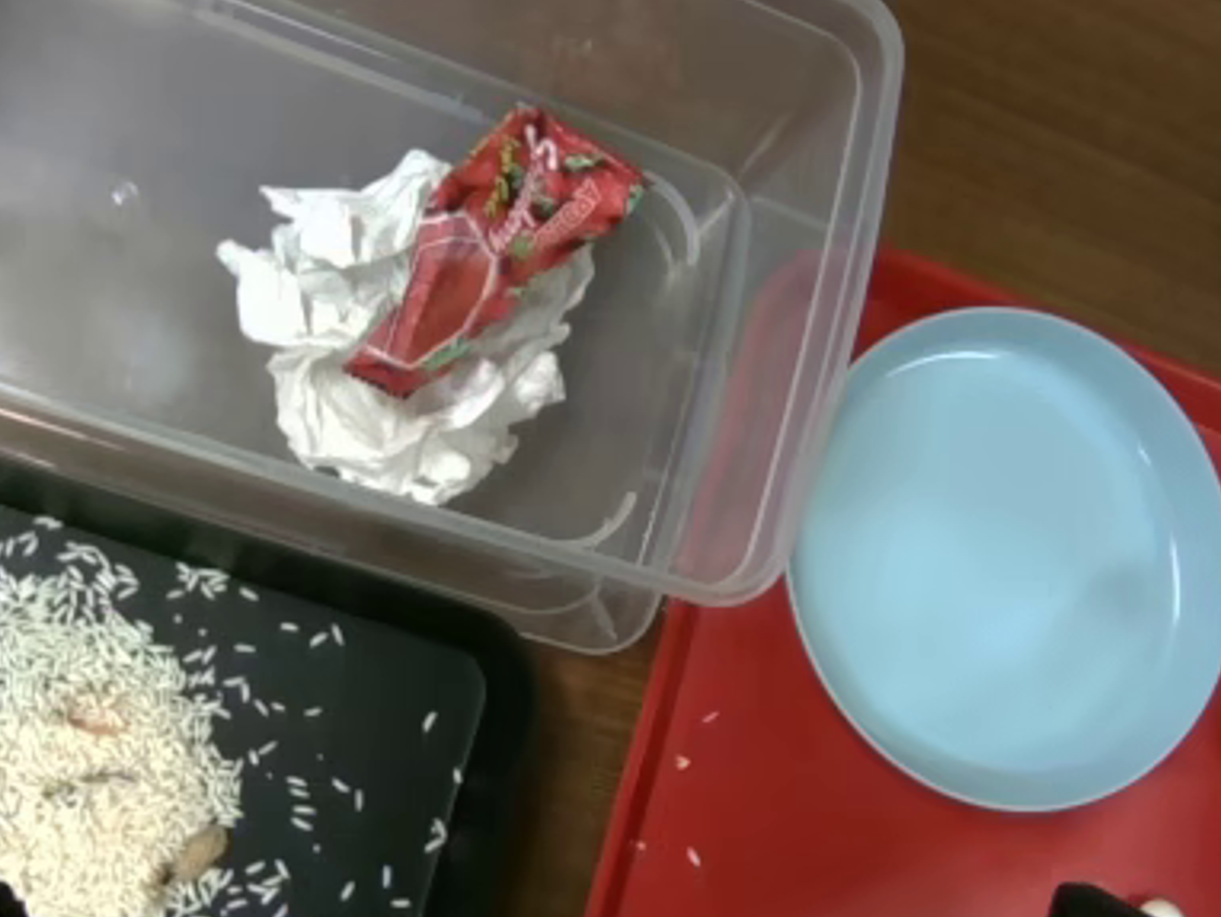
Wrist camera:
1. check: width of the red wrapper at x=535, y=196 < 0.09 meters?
Yes.
